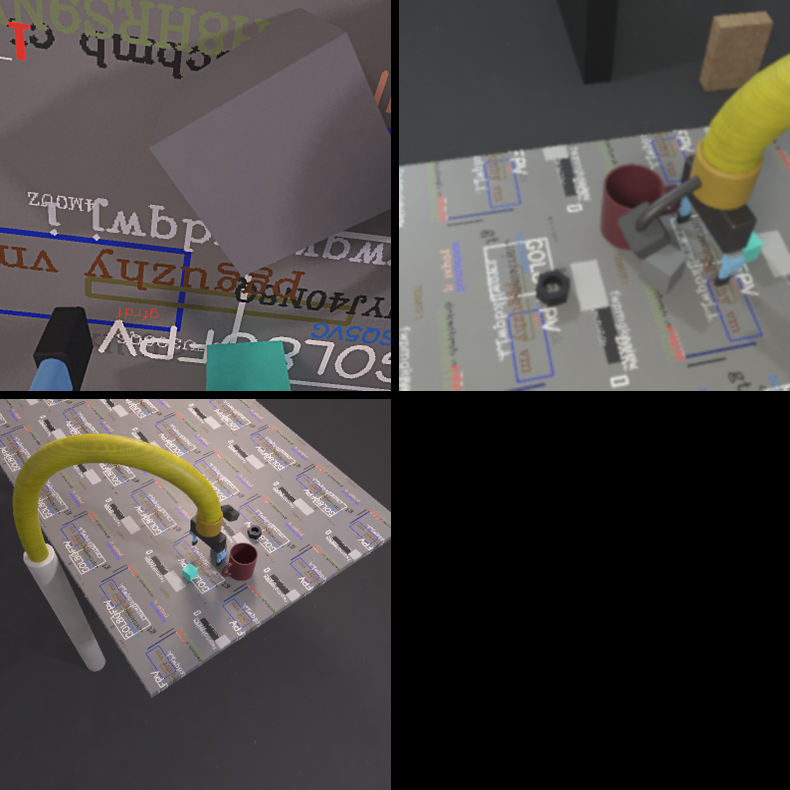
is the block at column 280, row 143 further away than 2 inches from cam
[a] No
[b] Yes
b
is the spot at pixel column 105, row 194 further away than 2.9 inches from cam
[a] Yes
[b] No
a
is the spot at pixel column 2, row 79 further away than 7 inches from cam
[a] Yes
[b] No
b
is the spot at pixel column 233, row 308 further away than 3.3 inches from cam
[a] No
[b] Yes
b
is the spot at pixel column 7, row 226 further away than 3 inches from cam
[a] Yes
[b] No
a
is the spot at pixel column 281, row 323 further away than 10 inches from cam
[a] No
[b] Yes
a
